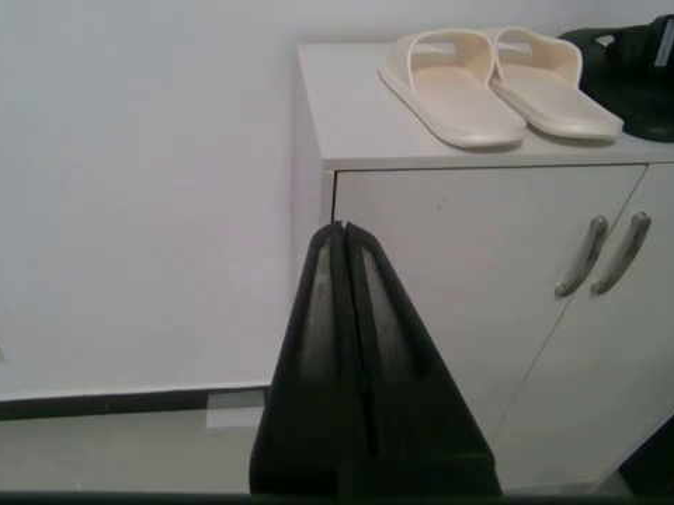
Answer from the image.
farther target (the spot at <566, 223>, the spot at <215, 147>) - the spot at <215, 147>
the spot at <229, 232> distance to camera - 61 centimeters
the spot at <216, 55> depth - 48 centimeters
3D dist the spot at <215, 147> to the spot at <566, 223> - 38 centimeters
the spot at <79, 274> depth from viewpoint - 62 centimeters
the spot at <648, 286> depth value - 43 centimeters
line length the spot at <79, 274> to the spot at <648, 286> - 67 centimeters
